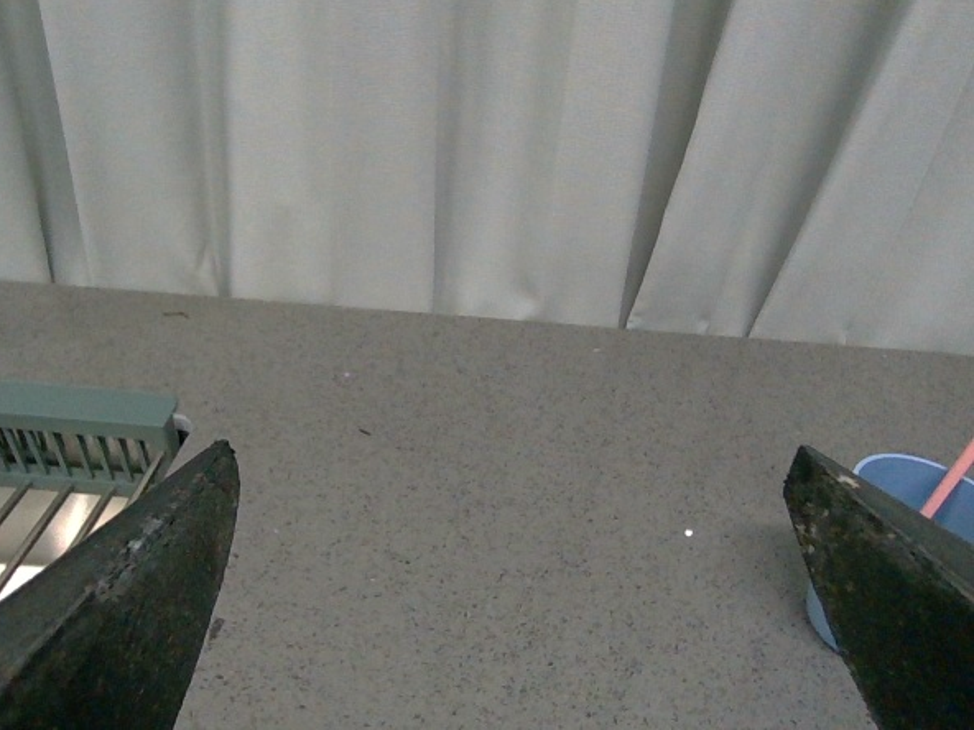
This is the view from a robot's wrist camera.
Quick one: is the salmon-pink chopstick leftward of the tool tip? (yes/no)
no

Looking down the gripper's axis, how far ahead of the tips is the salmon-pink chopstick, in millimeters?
~188 millimetres

